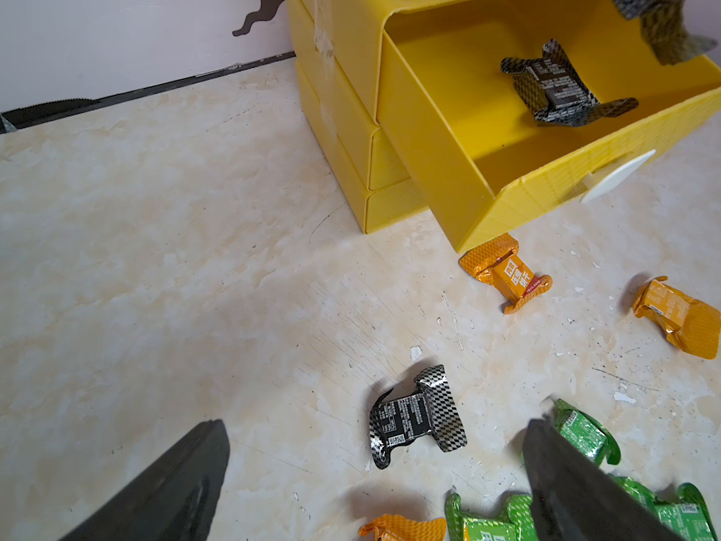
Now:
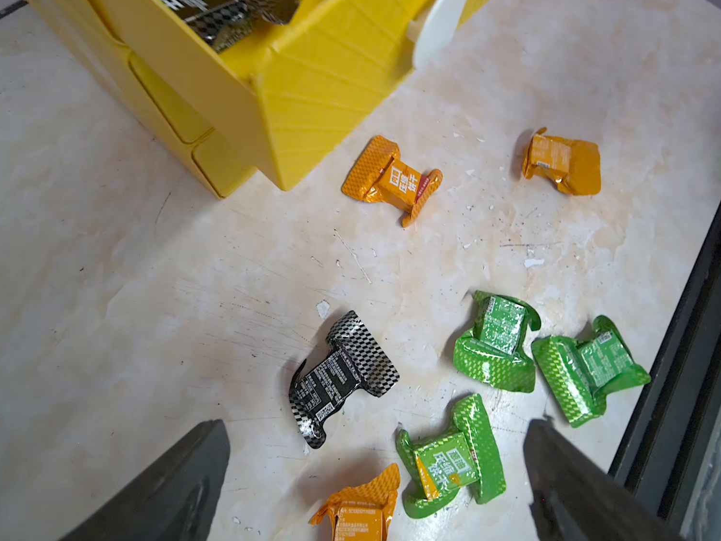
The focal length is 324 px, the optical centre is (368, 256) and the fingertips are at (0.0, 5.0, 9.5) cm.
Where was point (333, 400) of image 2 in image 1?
[406, 433]
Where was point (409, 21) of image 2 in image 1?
[589, 173]
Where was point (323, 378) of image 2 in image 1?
[402, 411]
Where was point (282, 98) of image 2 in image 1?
[500, 205]
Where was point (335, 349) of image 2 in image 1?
[418, 391]
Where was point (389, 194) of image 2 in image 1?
[500, 281]
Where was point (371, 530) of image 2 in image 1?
out of view
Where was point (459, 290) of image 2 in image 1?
[541, 391]
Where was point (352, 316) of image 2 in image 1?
[440, 370]
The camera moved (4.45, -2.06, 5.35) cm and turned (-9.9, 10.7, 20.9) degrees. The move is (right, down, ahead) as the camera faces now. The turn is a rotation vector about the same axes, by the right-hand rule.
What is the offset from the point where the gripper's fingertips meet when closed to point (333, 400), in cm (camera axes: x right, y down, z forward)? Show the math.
Match in image 1: (406, 433)
Lens distortion: small, but non-square pixels can throw off triangulation
Depth ≈ 24.2 cm
Right of the camera ≈ -2.6 cm
Down from the camera ≈ 10.0 cm
From the fingertips = (right, down, depth) - fingertips = (-2.6, 10.0, 24.2) - (0.0, 5.0, 9.5) = (-2.6, 5.0, 14.7) cm
Between the fingers? no
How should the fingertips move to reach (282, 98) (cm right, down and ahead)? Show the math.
Match in image 1: (500, 205)
Lens distortion: small
Corrected for the turn = (500, 205) rotated by (9.9, -10.7, -20.9) degrees = (403, 117)
Parallax in x = 403 - 282 = 121 px
Pixels from centre = 403 - 368 = 35 px
Depth = (focal length × move right - pixels from centre × move ahead) / parallax = (324 × 4.45 - 35 × 5.35) / 121 = (1441.8 - 187.25) / 121 = 1254.55 / 121 = 10.4 cm
Right of the camera ≈ -2.7 cm
Down from the camera ≈ -4.7 cm
From the fingertips = (right, down, depth) - fingertips = (-2.7, -4.7, 10.4) - (0.0, 5.0, 9.5) = (-2.7, -9.7, 0.9) cm
Between the fingers? no
